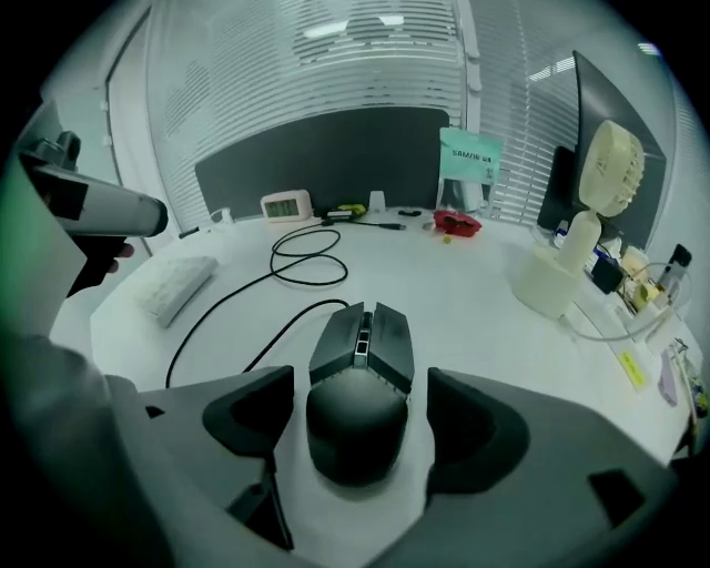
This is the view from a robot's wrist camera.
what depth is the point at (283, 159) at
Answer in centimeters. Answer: 37.2
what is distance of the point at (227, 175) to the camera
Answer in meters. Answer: 0.414
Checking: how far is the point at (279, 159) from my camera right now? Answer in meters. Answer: 0.373
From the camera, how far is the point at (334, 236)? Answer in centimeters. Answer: 32.9
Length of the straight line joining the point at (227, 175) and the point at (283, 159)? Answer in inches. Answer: 9.1
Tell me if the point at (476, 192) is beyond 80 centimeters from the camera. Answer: No
